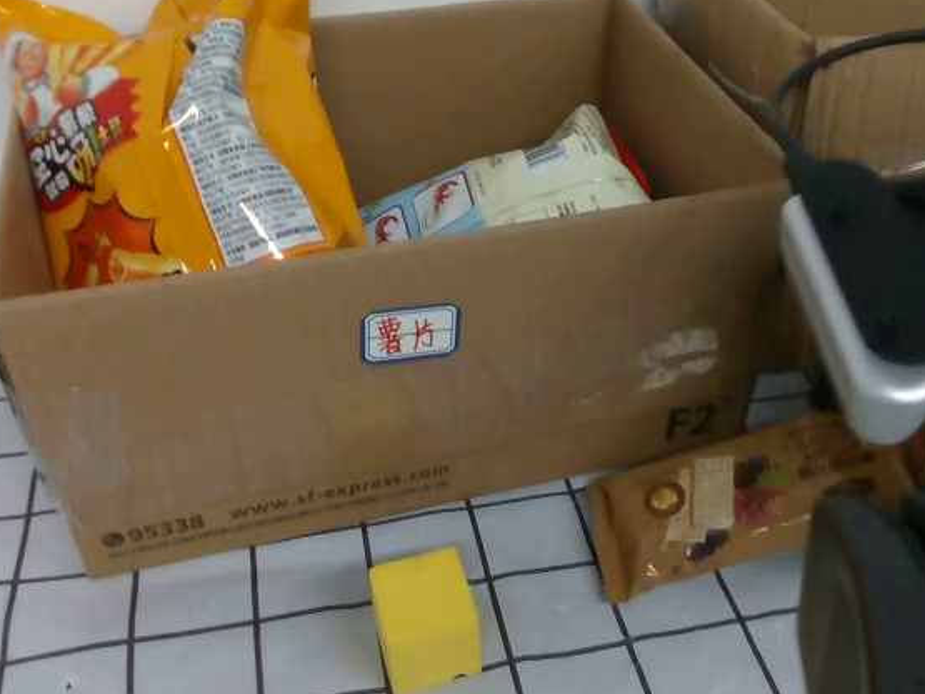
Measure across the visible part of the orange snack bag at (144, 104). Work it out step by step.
Real size ≈ 12.3 cm
Endpoints: (24, 127), (311, 74)
Size in the image = sqrt((311 - 24)^2 + (127 - 74)^2) = 292 px
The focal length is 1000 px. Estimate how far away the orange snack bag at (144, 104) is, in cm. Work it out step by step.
Distance = focal length * real size / size in the image = 1000 * 12.3 / 292 = 42.1 cm
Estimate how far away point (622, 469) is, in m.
0.480
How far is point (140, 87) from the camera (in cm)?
40.9
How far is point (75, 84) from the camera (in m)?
0.416
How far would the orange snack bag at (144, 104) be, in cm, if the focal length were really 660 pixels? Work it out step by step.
Distance = focal length * real size / size in the image = 660 * 12.3 / 292 = 27.8 cm
